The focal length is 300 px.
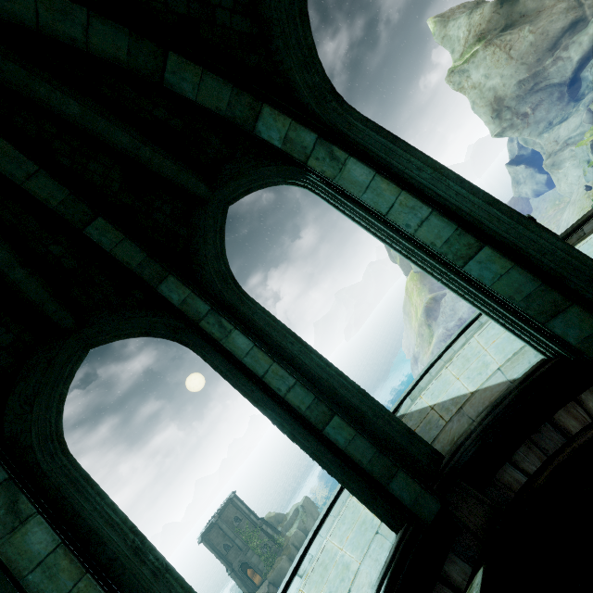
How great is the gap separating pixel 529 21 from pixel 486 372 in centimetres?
4678

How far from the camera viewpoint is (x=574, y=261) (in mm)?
3566

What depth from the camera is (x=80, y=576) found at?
316 cm

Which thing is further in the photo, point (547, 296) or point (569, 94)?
point (569, 94)

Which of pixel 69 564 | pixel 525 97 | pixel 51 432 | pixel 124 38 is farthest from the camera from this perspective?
pixel 525 97

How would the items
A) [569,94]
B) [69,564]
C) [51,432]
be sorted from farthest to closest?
1. [569,94]
2. [51,432]
3. [69,564]

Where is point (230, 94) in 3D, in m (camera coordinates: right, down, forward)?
(-0.90, -2.76, 4.04)

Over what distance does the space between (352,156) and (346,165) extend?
0.45 ft

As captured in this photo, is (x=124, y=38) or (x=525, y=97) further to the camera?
(x=525, y=97)

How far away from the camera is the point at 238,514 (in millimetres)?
41938

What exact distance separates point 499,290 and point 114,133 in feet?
19.2

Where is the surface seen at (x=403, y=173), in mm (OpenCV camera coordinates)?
(1441, -1653, 3992)

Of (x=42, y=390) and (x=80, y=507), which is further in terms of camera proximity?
(x=42, y=390)

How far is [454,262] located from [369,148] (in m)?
1.95

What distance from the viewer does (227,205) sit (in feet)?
17.9

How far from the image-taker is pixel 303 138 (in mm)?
4148

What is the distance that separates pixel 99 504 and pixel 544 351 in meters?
6.42

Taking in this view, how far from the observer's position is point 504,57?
3416 centimetres

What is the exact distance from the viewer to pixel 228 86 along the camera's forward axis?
399cm

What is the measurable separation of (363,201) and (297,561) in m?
7.94

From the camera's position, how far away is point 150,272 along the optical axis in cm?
479

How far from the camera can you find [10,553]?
3045 mm

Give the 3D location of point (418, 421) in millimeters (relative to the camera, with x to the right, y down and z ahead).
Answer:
(2729, 2791, 6641)
